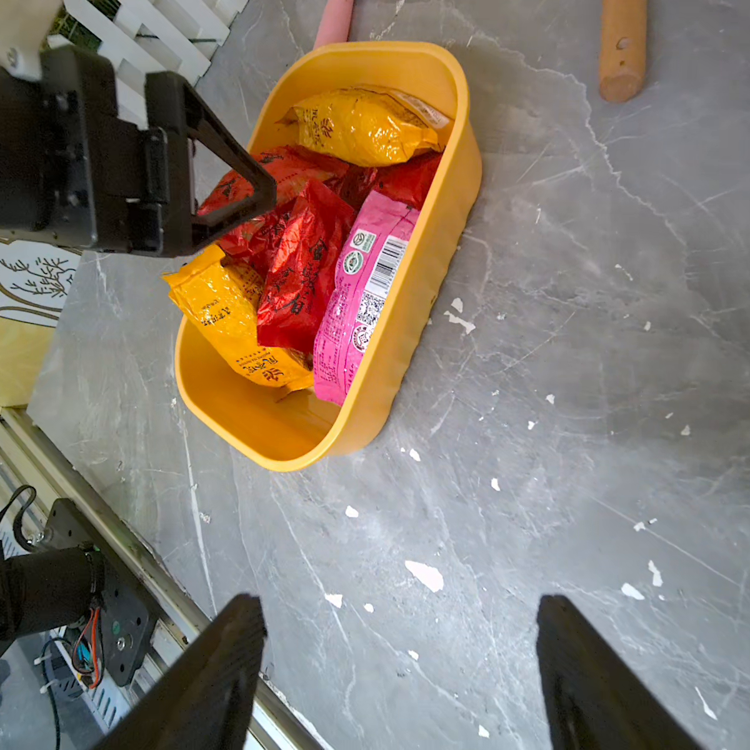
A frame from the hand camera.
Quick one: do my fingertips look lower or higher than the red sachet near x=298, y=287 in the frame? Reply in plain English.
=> In the frame, the fingertips appear lower than the red sachet near x=298, y=287.
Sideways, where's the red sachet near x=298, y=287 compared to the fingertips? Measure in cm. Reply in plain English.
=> The lateral shift required before the jaws line up with the red sachet near x=298, y=287 is 5.8 cm to the left.
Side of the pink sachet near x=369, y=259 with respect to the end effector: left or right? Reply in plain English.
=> In the photo, the pink sachet near x=369, y=259 is found to the left of the gripper.
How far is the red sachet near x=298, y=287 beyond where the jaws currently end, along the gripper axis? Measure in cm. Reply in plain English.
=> Along the tool axis, the red sachet near x=298, y=287 sits beyond the tool tip by 19.4 cm.
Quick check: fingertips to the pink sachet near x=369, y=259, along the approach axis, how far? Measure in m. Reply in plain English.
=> Along where the gripper points, the separation between its tips and the pink sachet near x=369, y=259 is 0.191 m.
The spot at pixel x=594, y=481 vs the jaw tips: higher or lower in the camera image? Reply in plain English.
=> The spot at pixel x=594, y=481 is higher in the camera image.
